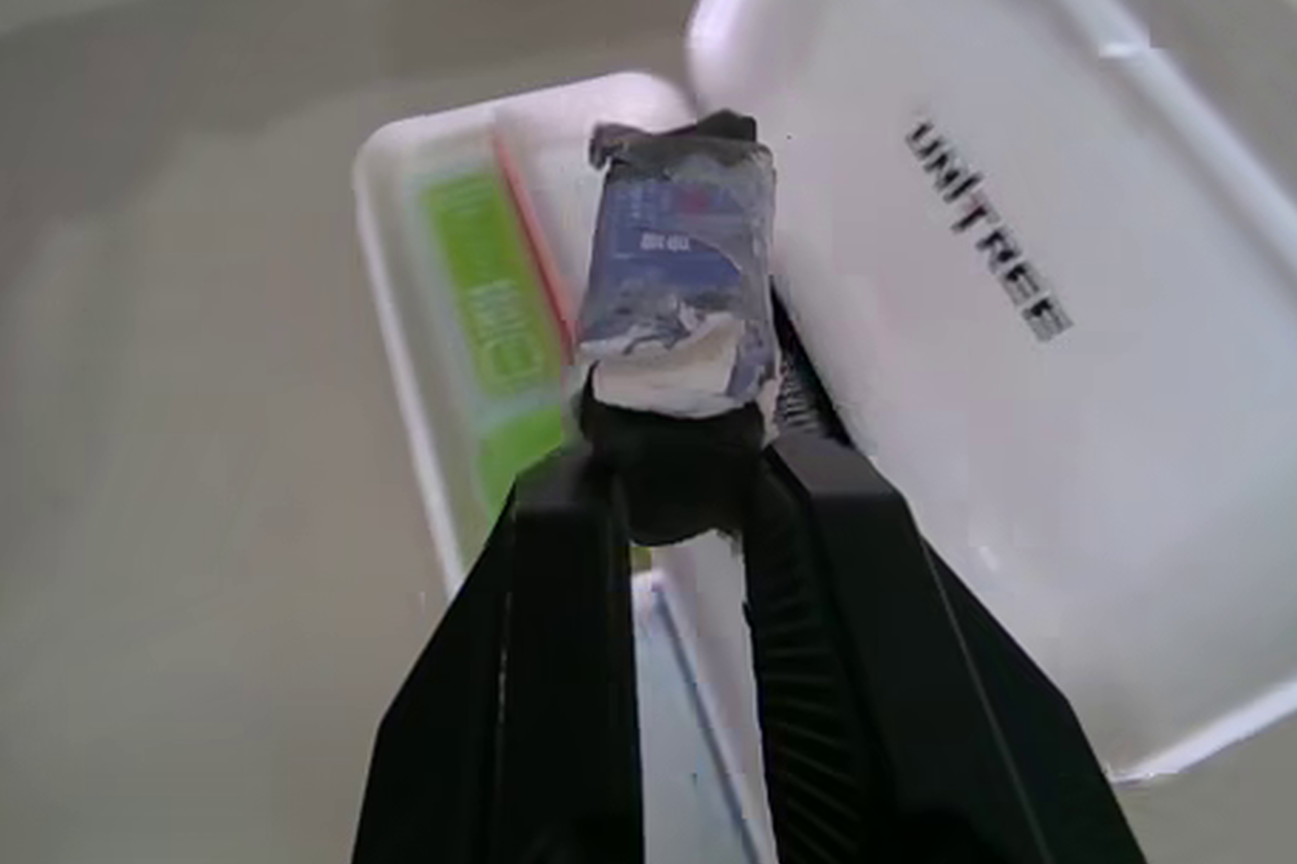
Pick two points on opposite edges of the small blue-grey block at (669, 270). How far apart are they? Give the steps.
Physical size ~ 1.6 cm
Endpoints: (590, 273), (769, 268)
Size in the image = sqrt((769 - 590)**2 + (273 - 268)**2) = 179 px
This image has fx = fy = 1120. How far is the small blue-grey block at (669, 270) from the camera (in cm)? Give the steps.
Depth = focal length * physical size / size in the image = 1120 * 1.6 / 179 = 10.0 cm
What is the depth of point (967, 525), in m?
0.21
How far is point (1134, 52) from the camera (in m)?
0.17
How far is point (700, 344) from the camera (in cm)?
9.6
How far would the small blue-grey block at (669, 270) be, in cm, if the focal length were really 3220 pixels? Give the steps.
Depth = focal length * physical size / size in the image = 3220 * 1.6 / 179 = 28.8 cm
